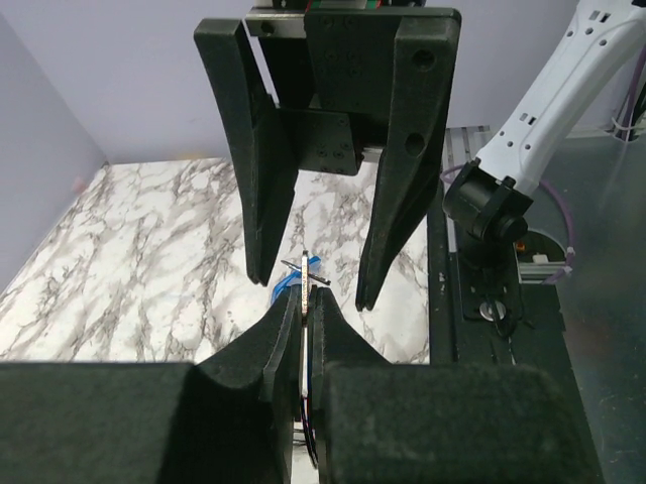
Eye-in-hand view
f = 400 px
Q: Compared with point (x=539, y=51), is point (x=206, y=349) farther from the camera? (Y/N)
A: N
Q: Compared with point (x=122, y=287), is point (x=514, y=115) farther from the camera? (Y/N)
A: N
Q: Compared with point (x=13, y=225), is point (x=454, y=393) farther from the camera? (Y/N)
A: N
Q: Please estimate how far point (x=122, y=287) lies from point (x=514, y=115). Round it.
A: 0.60m
